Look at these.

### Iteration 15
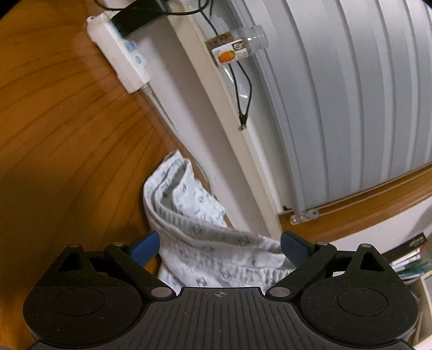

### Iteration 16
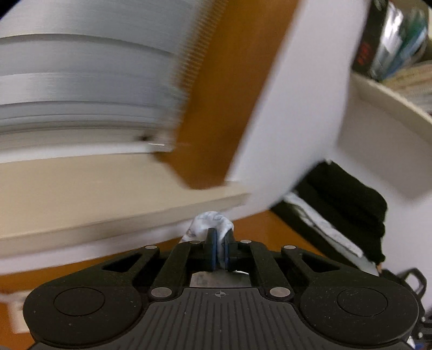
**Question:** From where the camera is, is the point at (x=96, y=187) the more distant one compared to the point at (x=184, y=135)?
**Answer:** no

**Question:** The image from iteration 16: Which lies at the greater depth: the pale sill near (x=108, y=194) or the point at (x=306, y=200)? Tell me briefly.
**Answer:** I think the point at (x=306, y=200).

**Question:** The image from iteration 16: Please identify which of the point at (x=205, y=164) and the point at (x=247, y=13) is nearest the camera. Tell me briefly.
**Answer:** Closer: the point at (x=247, y=13)

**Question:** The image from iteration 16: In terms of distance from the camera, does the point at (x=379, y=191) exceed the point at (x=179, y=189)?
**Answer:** yes

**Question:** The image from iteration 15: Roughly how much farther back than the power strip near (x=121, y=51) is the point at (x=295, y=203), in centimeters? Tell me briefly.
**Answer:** About 37.6cm further away.

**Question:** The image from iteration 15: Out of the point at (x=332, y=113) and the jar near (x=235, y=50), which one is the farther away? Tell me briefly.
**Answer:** My answer is the point at (x=332, y=113).

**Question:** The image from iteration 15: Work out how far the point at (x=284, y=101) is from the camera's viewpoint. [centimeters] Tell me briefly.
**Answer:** Looks like 37.2cm.

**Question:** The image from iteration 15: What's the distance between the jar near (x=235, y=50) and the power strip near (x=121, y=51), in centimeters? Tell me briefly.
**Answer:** Around 14.9cm, point to point.

